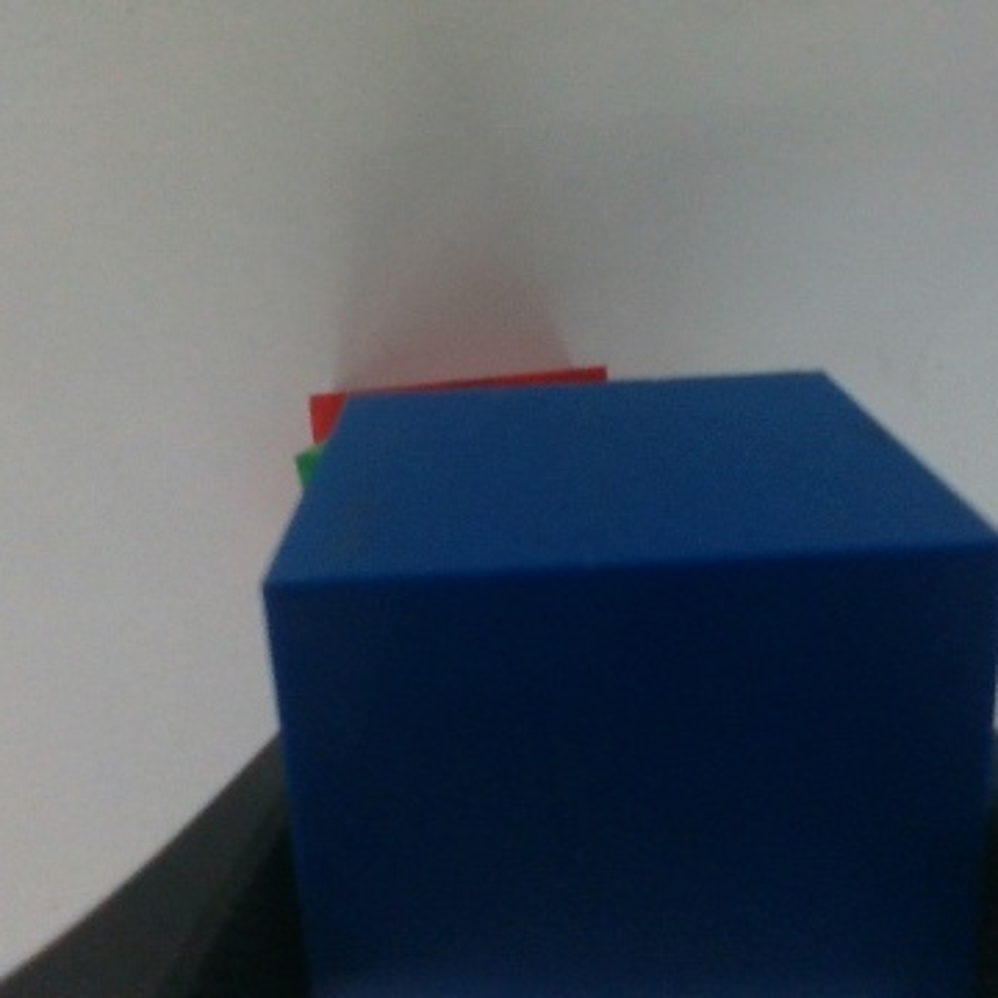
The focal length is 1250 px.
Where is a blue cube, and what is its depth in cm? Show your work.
Location: (638, 666)
Opposite edges: (275, 684), (996, 684)
Size in the image = 996 - 275 = 721 px
Real size ≈ 5.6 cm
Distance = focal length * real size / size in the image = 1250 * 5.6 / 721 = 9.7 cm
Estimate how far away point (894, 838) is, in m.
0.102
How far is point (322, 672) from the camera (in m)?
0.098
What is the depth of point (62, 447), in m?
0.258
